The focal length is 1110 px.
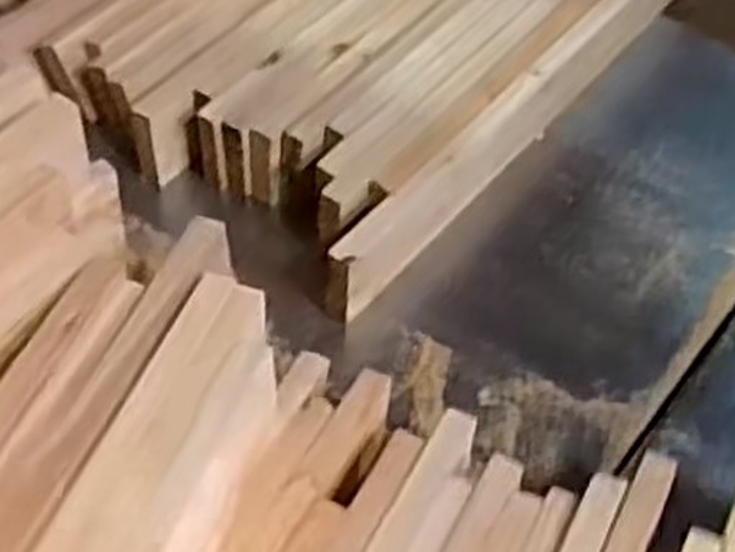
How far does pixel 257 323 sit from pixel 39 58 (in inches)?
14.85

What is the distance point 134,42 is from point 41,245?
0.28m

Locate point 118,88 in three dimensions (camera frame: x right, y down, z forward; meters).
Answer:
(-0.186, -0.139, 0.842)

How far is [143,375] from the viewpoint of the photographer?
57.0 cm

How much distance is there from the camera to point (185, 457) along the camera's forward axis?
0.54 meters

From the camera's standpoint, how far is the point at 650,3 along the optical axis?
3.211ft

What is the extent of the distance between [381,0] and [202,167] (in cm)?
20.6

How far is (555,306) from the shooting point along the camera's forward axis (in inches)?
32.23

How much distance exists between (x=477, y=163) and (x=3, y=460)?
43.9cm

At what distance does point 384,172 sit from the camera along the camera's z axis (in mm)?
791

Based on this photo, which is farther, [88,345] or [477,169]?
[477,169]

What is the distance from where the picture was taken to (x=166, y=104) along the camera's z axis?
2.724ft

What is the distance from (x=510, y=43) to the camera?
88.5 centimetres

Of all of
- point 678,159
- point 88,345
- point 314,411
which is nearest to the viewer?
point 88,345

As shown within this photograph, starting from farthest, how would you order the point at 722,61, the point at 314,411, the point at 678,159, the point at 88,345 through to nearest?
the point at 722,61 → the point at 678,159 → the point at 314,411 → the point at 88,345

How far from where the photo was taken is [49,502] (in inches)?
20.16

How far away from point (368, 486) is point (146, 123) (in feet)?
1.13

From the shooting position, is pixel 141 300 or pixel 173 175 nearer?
pixel 141 300

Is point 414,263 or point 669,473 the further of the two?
point 414,263

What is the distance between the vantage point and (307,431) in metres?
0.63

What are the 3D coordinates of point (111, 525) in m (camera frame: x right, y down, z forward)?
(-0.119, 0.115, 0.507)

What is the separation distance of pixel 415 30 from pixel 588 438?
357mm

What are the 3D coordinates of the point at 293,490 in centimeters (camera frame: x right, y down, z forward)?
(-4.1, 11.9, 60.8)
